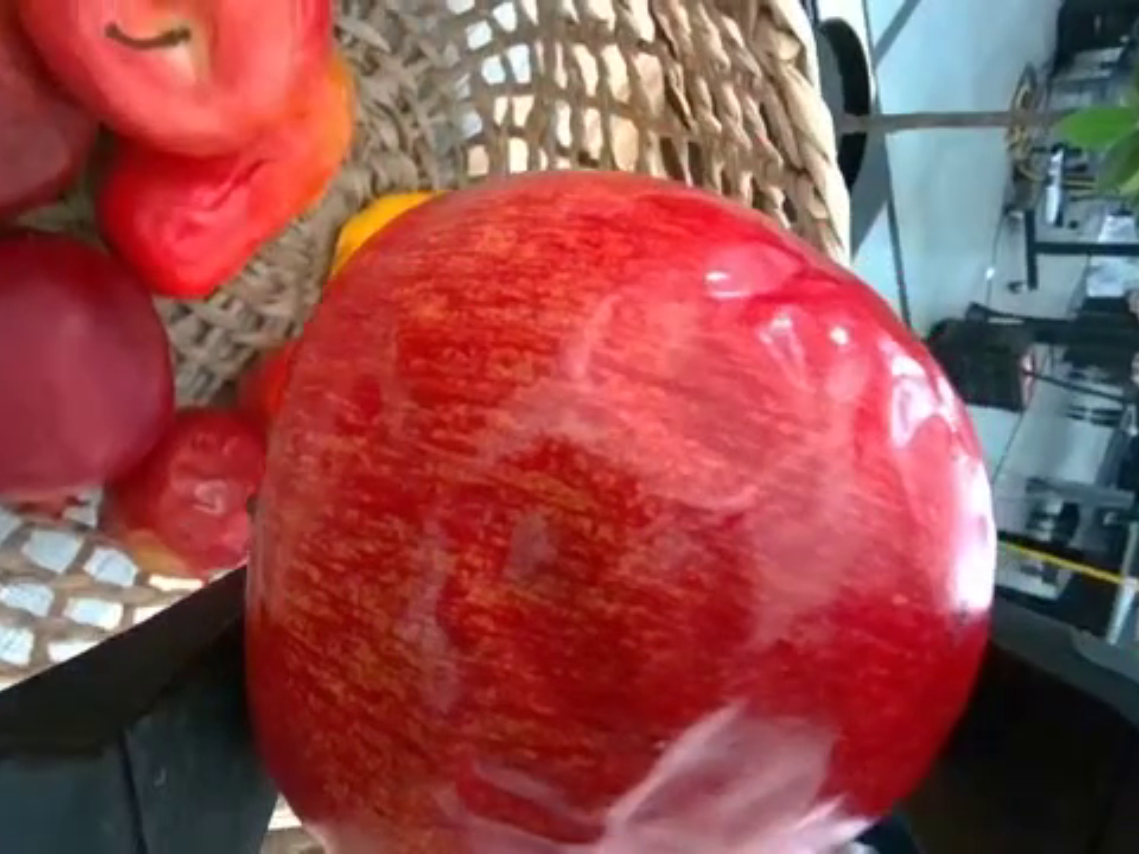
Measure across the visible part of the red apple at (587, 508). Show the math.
Physical size ~ 6.9 cm
Edges: (253, 524), (987, 490)
Size in the image = sqrt((987 - 253)**2 + (524 - 490)**2) = 735 px
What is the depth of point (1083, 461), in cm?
379.7
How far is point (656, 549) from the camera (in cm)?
6.0
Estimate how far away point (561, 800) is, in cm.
6.3
